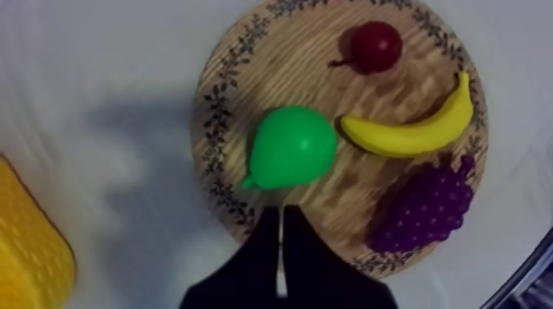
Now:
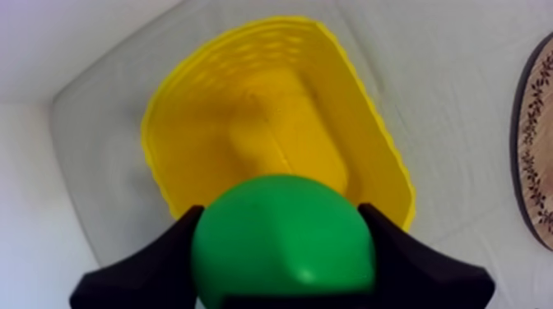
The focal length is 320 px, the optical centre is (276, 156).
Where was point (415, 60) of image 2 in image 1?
[76, 127]
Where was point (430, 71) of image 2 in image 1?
[91, 134]
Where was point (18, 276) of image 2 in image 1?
out of view
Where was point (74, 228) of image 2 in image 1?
out of view
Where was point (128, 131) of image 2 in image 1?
out of view
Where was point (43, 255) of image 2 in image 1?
out of view
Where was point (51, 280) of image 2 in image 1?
out of view
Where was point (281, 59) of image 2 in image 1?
out of view
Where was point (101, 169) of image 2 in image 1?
out of view
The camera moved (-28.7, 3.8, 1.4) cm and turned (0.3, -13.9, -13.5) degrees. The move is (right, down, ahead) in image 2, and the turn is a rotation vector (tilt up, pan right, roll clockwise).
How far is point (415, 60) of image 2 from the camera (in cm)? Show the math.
Match in image 1: (76, 127)
Lens distortion: too large to triangulate
Depth ≈ 32.8 cm
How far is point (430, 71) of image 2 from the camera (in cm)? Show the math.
Match in image 1: (91, 134)
Lens distortion: too large to triangulate
Depth ≈ 32.5 cm
